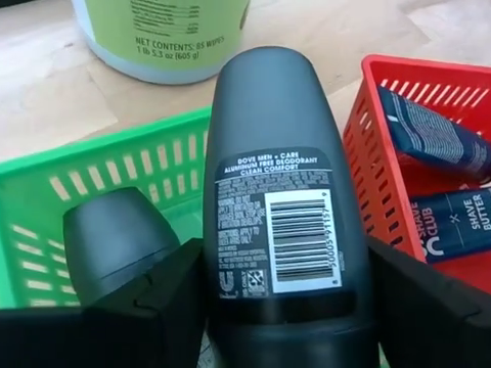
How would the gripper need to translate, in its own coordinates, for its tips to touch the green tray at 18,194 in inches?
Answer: left 3.8 inches; up 0.5 inches; forward 0.5 inches
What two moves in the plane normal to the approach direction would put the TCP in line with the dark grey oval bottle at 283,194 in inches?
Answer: left 0.1 inches; up 1.0 inches
